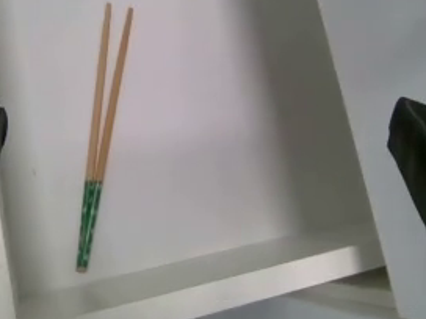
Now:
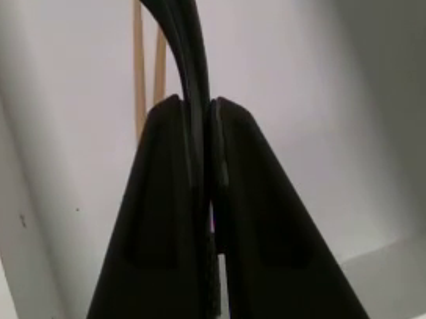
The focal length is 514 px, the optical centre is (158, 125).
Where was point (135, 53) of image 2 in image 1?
[100, 58]
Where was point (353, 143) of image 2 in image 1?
[260, 155]
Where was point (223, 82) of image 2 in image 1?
[167, 92]
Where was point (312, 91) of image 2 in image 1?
[235, 110]
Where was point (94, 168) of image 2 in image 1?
[53, 144]
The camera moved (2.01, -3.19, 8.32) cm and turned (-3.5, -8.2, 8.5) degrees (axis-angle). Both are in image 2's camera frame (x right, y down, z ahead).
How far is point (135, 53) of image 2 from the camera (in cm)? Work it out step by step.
In image 1: (100, 58)
Lens distortion: small
Without the rotation = (100, 58) rotated by (3.5, 8.2, -8.5) degrees = (162, 30)
Parallax in x = 162 - 135 = 27 px
Pixels from centre = 162 - 158 = 4 px
Depth = (focal length * move right - pixels from centre * move ahead) / parallax = (514 * 2.01 - 4 * 8.32) / 27 = (1033.14 - 33.28) / 27 = 999.86 / 27 = 37.0 cm
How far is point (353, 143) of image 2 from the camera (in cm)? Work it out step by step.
In image 1: (260, 155)
Lens distortion: small
Without the rotation = (260, 155) rotated by (3.5, 8.2, -8.5) degrees = (340, 103)
Parallax in y = 103 - 143 = -40 px
Pixels from centre = 103 - 125 = -22 px
Depth = (focal length * move down - pixels from centre * move ahead) / parallax = (514 * (-3.19) - (-22) * 8.32) / (-40) = (-1639.66 - (-183.04)) / (-40) = -1456.62 / (-40) = 36.4 cm
